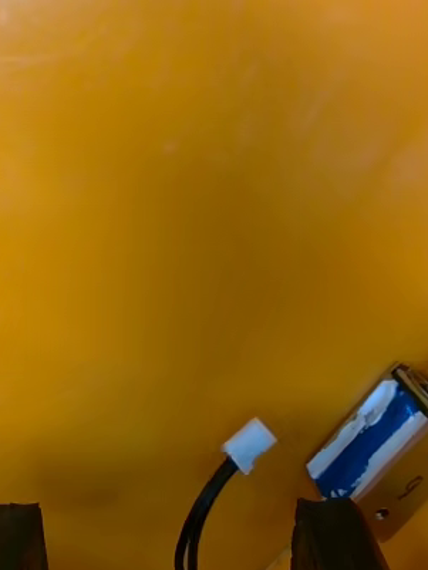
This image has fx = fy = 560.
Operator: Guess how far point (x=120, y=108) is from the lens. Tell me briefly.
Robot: Point (x=120, y=108) sits about 3.1 inches away.
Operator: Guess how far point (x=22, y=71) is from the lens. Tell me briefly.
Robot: Point (x=22, y=71) sits about 2.9 inches away.
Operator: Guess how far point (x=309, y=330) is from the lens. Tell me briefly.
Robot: Point (x=309, y=330) sits about 4.0 inches away.
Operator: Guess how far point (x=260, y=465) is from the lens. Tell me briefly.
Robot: Point (x=260, y=465) sits about 4.6 inches away.
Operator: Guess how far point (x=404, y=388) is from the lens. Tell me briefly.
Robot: Point (x=404, y=388) sits about 4.2 inches away.
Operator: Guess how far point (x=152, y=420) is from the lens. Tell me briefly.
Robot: Point (x=152, y=420) sits about 4.1 inches away.
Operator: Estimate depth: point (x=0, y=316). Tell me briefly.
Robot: I'd estimate 3.5 inches.
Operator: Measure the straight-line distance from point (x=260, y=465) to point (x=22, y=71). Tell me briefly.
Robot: approx 3.4 inches
